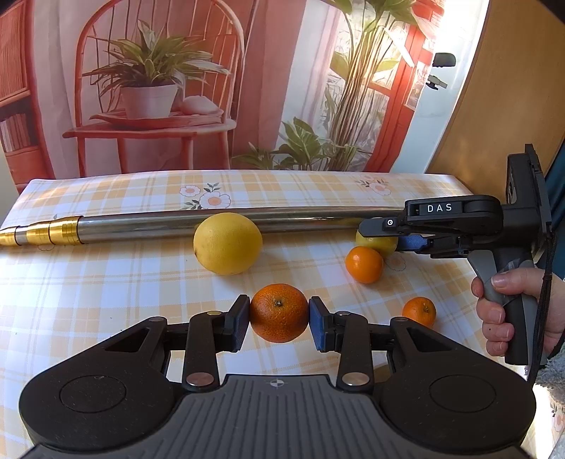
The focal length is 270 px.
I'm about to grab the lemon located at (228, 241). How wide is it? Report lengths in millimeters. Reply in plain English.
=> The real width of the lemon located at (228, 241) is roughly 61 mm.
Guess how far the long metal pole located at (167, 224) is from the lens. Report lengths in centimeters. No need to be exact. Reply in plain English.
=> The camera sees the long metal pole located at (167, 224) at a depth of 24 cm.
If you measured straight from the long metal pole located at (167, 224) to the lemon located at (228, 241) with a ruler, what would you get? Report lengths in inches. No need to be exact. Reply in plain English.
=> Going straight from the long metal pole located at (167, 224) to the lemon located at (228, 241) covers 3 in.
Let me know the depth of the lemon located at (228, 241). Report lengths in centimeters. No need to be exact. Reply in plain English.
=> The z-distance from the camera to the lemon located at (228, 241) is 21 cm.
